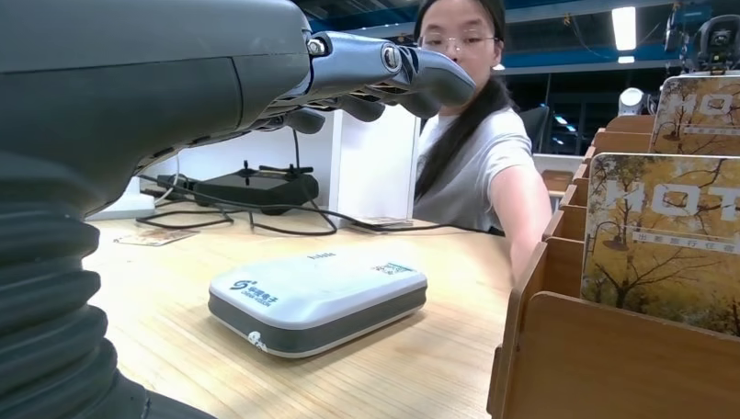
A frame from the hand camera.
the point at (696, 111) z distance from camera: 6.4 inches
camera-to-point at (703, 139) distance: 6.5 inches
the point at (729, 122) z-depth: 6.2 inches
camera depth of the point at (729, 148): 6.4 inches
